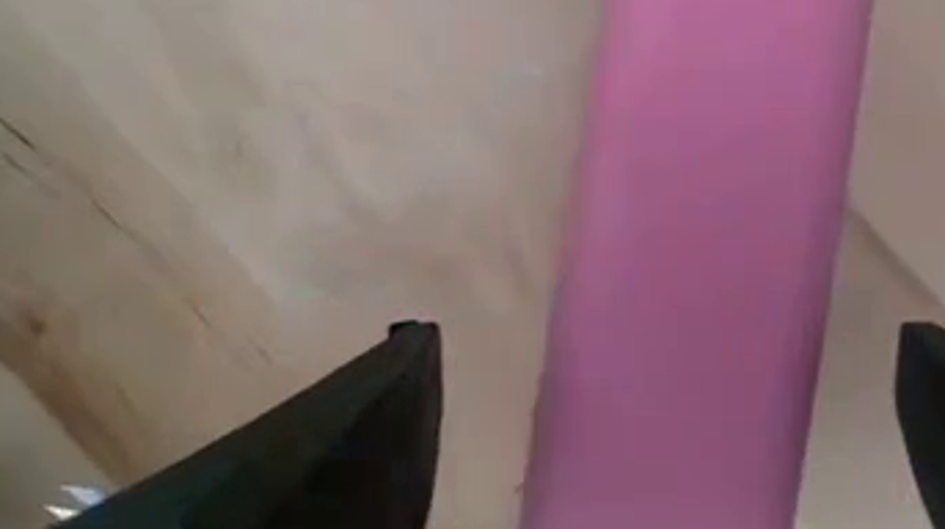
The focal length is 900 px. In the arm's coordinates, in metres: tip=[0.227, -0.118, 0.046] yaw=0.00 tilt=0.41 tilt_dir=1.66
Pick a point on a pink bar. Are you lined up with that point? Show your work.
Pink bar: at (684, 348)
Where the gripper would land: (679, 371)
Gap right in the picture: about 0.000 m
Gap up in the picture: about 0.005 m
Picture right, in the arm's axes = (cos(yaw), sin(yaw)) = (cos(0.00), sin(0.00)) = (1.000, 0.000)
Picture up, in the arm's axes = (-sin(yaw), cos(yaw)) = (0.000, 1.000)
Move = gap right * picture right + gap up * picture up = 0.000 * (1.000, 0.000) + 0.005 * (0.000, 1.000) = (0.000, 0.005) m
Goal = tip + move = (0.227, -0.118) + (0.000, 0.005) = (0.227, -0.113) m
Length of the move = sqrt(0.000^2 + 0.005^2) = 0.005 m
Lined up (within 0.02 m)? 0.005 < 0.02, so yes
